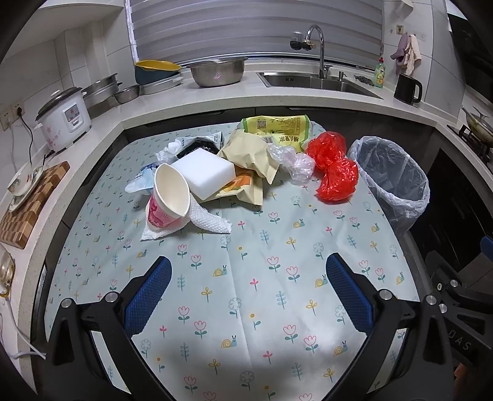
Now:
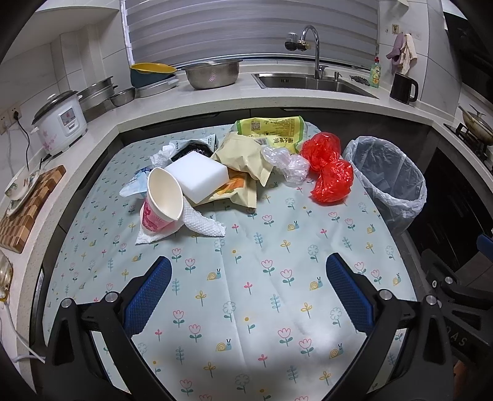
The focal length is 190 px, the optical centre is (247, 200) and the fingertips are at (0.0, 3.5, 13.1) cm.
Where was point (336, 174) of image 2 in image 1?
[341, 173]
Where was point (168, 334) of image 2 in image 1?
[173, 331]
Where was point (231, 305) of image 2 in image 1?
[237, 301]
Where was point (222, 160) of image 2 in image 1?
[229, 158]
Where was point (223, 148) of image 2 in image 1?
[229, 146]
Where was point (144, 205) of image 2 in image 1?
[150, 201]
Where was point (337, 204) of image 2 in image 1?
[342, 203]
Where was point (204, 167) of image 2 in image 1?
[211, 164]
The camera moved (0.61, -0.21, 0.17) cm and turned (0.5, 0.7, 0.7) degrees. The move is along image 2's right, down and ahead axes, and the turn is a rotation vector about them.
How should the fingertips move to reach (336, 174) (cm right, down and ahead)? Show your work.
Match in image 1: (341, 173)
Lens distortion: small
Corrected for the turn = (341, 173) rotated by (-0.5, -0.7, -0.7) degrees = (338, 174)
Shift in x = 338 − 336 = 2 px, too small to triangulate
Depth by eye ≈ 29.3 cm
Right of the camera ≈ 15.1 cm
Down from the camera ≈ -4.3 cm
From the fingertips = (right, down, depth) − fingertips = (15.1, -4.3, 29.3) − (0.0, 3.5, 13.1) = (15.1, -7.8, 16.2) cm
If I closed now, would that point be between the fingertips? no
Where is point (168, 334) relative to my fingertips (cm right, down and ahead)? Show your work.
Match in image 1: (173, 331)
Lens distortion: too large to triangulate
Depth by eye ≈ 18.0 cm
Right of the camera ≈ -9.9 cm
Down from the camera ≈ 16.9 cm
From the fingertips = (right, down, depth) − fingertips = (-9.9, 16.9, 18.0) − (0.0, 3.5, 13.1) = (-9.9, 13.4, 4.9) cm
If I closed now, would that point be between the fingertips? no
